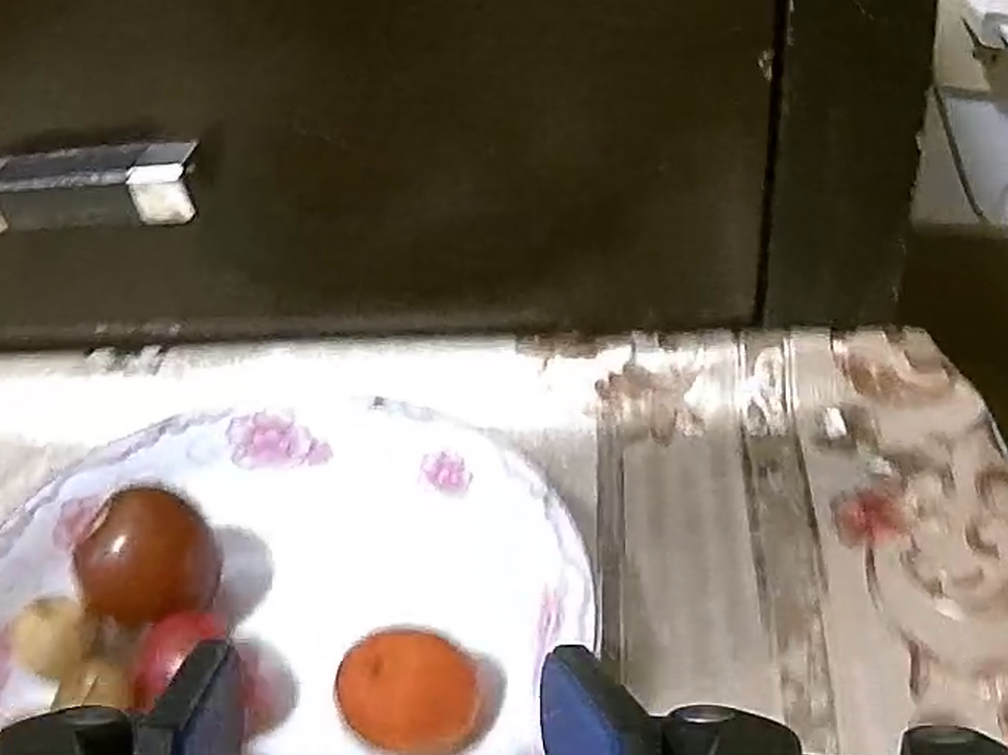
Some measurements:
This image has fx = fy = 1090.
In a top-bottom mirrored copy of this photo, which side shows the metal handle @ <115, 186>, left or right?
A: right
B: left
B: left

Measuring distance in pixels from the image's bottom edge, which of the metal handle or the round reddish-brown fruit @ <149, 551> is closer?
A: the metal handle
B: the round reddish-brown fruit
B: the round reddish-brown fruit

